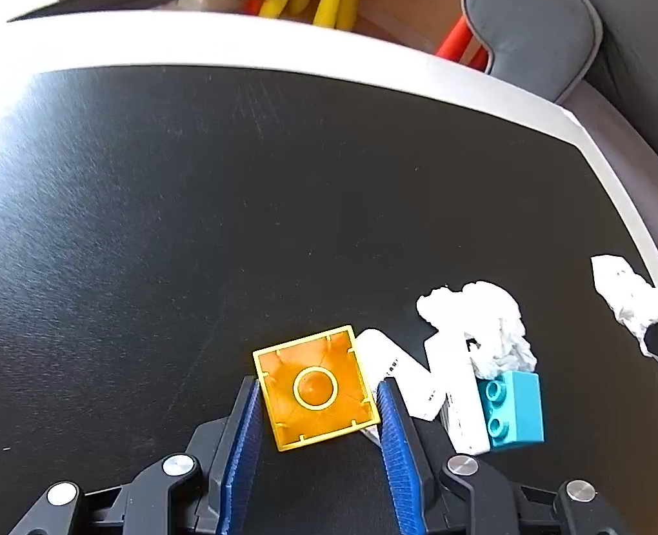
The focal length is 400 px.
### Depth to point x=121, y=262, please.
15.4 cm

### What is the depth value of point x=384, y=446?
10.3 cm

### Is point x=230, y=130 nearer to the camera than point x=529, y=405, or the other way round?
point x=529, y=405

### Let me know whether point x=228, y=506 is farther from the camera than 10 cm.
no

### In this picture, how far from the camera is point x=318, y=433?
10.9 cm

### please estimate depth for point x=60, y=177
16.3 cm

